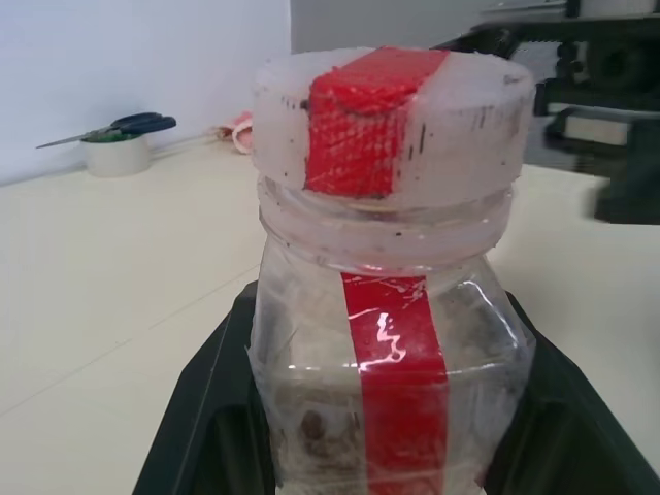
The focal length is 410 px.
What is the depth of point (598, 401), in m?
0.060
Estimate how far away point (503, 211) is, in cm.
6.3
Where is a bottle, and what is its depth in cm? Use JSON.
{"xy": [390, 353], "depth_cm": 5.7}
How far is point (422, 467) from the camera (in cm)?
6.1
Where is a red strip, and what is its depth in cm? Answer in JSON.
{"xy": [406, 428], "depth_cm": 5.8}
